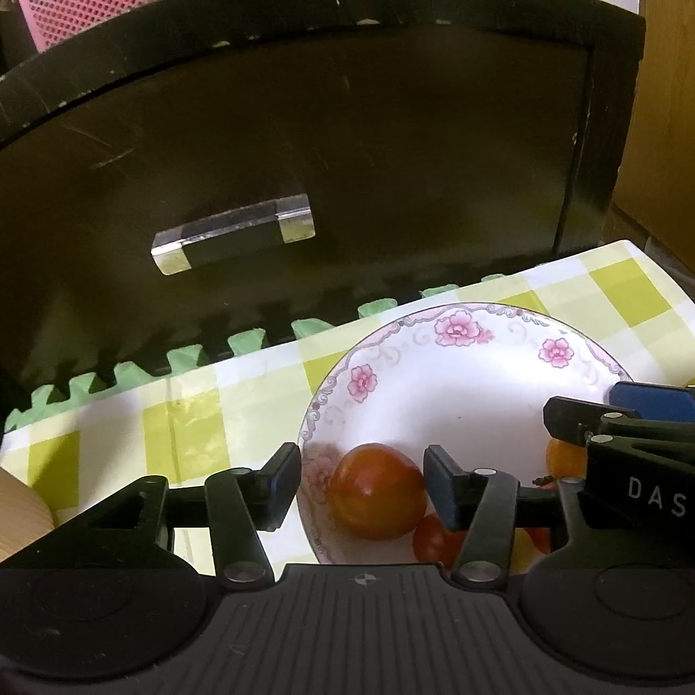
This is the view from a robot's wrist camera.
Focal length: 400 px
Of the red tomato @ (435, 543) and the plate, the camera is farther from the plate.
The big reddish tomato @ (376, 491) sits 6 in from the camera.
